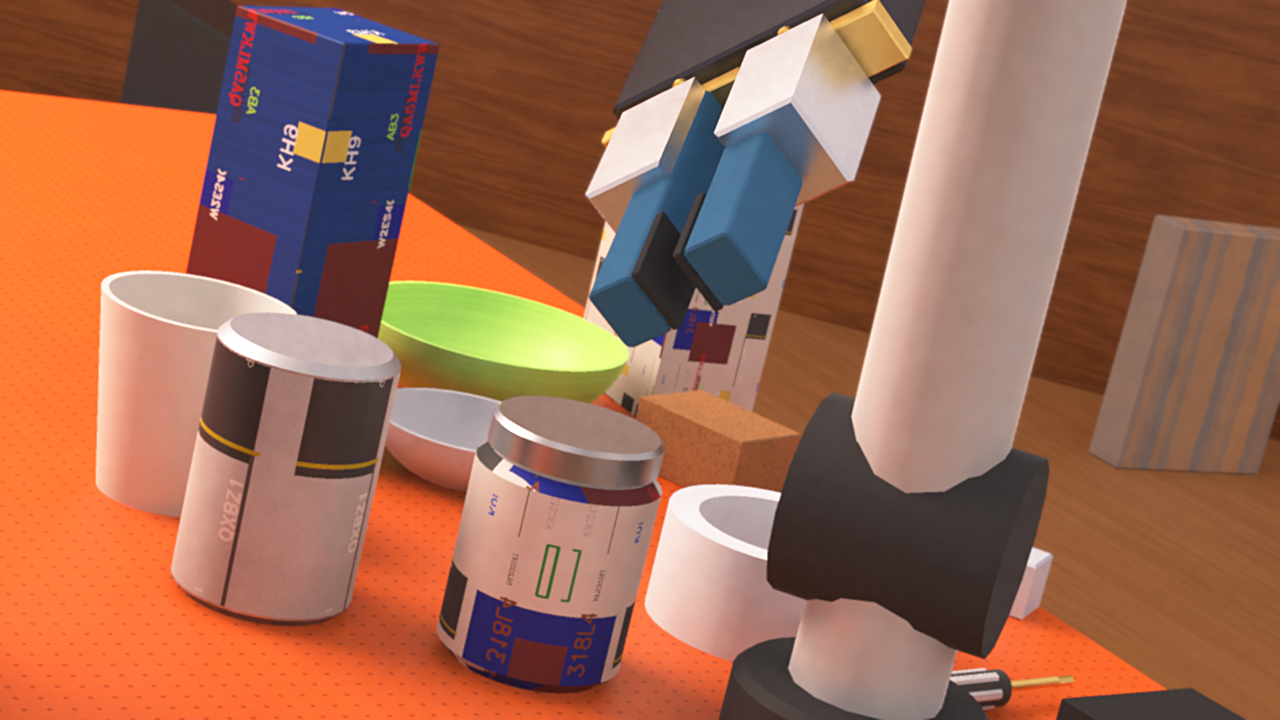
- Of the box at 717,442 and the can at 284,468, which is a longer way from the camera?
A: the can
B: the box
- B: the box
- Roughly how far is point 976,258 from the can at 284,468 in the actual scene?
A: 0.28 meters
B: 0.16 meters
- A: 0.28 meters
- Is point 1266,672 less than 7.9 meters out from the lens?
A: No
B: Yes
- B: Yes
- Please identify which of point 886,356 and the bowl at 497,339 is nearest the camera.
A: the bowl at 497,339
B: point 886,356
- B: point 886,356
